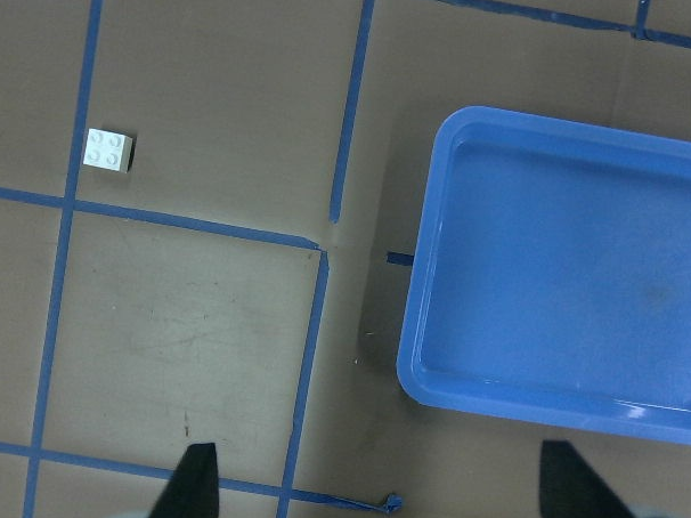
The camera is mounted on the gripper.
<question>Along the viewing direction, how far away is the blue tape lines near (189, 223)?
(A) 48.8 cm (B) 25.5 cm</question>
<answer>A</answer>
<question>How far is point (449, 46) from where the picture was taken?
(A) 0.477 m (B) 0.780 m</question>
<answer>A</answer>
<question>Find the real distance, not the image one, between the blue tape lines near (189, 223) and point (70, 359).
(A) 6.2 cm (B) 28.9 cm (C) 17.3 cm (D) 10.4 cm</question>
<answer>C</answer>
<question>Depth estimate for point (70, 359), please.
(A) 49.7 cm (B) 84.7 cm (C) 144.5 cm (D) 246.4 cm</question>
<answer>A</answer>
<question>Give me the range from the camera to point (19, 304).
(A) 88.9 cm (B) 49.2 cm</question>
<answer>B</answer>
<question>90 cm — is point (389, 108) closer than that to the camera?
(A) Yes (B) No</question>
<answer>A</answer>
